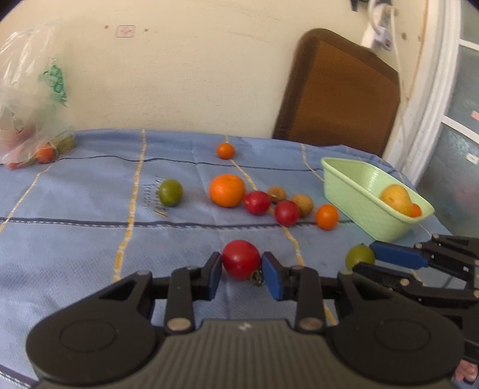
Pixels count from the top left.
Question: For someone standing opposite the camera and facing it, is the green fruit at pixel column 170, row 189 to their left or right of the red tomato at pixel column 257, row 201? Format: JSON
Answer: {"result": "right"}

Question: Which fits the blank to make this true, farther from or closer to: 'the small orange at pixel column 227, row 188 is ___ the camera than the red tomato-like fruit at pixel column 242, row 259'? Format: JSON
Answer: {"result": "farther from"}

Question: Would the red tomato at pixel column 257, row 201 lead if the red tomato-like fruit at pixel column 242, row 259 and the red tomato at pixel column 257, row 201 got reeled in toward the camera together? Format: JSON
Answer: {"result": "no"}

